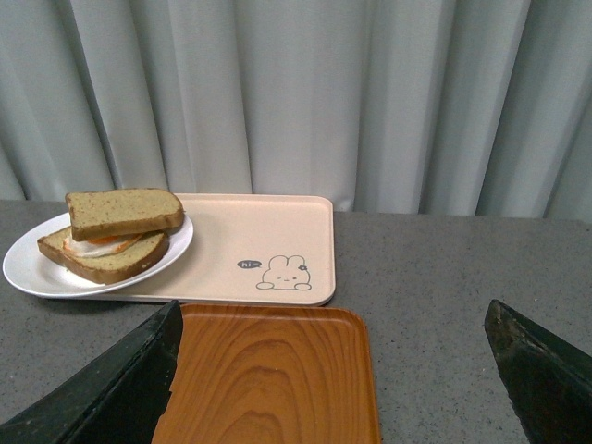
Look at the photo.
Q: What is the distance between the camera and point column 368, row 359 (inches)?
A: 14.3 in
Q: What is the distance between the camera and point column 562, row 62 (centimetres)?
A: 50.2 cm
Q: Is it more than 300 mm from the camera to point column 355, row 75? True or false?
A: True
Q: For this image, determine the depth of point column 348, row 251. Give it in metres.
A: 0.533 m
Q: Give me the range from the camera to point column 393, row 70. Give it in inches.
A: 20.8 in
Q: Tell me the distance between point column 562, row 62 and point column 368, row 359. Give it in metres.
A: 0.484 m
